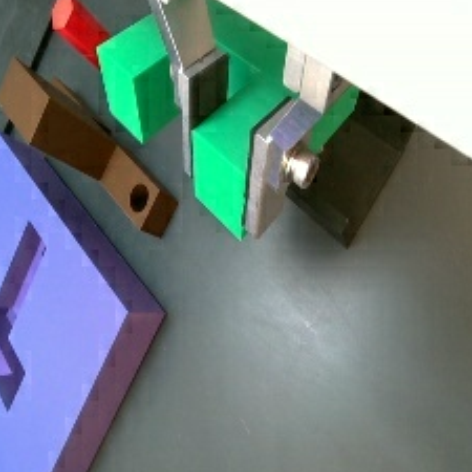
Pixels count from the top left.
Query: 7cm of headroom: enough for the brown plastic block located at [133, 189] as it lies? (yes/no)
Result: yes
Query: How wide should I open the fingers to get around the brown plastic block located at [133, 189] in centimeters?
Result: Probably around 3.1cm.
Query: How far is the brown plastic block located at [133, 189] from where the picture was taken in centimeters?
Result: The camera is 27.9cm from the brown plastic block located at [133, 189].
